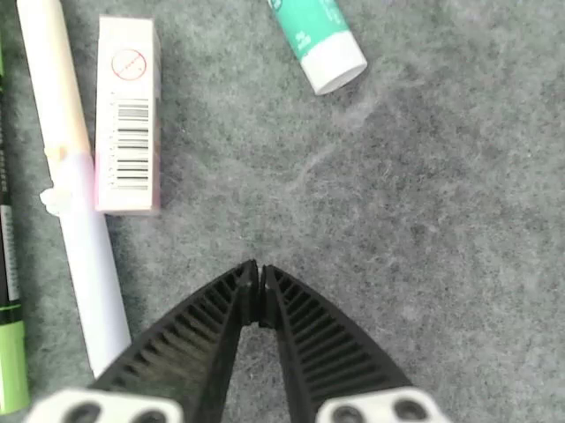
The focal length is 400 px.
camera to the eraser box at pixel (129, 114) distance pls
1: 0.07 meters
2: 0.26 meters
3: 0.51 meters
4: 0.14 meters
4
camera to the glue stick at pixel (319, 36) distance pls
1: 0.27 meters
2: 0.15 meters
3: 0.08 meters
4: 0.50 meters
2
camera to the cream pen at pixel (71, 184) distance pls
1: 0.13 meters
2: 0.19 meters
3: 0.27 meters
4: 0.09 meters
1
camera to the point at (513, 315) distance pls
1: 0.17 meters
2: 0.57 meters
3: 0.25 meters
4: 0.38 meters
1
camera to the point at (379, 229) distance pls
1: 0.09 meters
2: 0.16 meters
2
